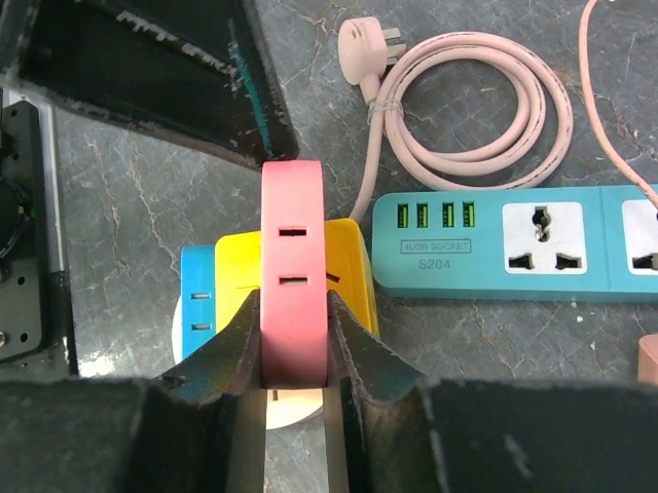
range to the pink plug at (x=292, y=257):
11 cm
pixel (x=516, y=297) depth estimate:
22 cm
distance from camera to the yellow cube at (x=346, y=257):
17 cm
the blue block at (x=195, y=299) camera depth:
18 cm
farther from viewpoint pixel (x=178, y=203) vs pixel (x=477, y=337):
pixel (x=178, y=203)
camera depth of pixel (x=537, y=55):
26 cm
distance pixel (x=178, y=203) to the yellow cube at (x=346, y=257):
17 cm
